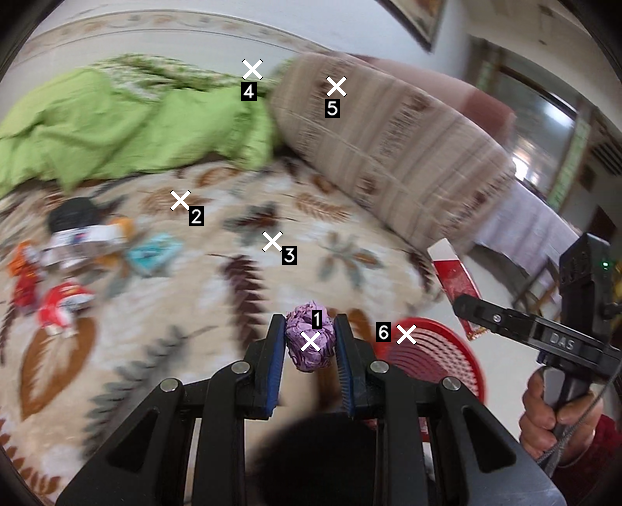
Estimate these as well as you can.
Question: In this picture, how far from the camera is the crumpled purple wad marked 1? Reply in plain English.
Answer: 10.3cm, roughly.

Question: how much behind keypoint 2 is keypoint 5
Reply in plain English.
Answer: Around 8.8cm deeper.

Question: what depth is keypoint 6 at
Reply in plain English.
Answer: The camera is 36.1cm from keypoint 6.

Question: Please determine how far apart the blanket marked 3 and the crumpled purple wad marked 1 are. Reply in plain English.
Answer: Somewhere around 33.5cm.

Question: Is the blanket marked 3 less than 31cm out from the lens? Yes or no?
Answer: No

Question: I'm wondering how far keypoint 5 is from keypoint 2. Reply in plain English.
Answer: roughly 51.0cm

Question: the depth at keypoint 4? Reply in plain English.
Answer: Roughly 82.7cm.

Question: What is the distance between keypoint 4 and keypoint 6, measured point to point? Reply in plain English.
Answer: About 118.3cm apart.

